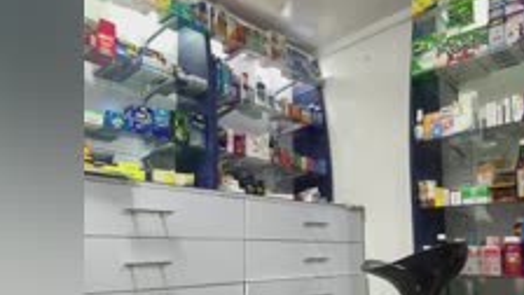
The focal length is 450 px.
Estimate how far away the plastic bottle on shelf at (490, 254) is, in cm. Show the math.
Edge pixels: (491, 236), (491, 276)
Real size ~ 16.8 cm
Apparent size = 276 - 236 = 40 px
Distance from the camera = focal length * real size / apparent size = 450 * 16.8 / 40 = 189.0 cm
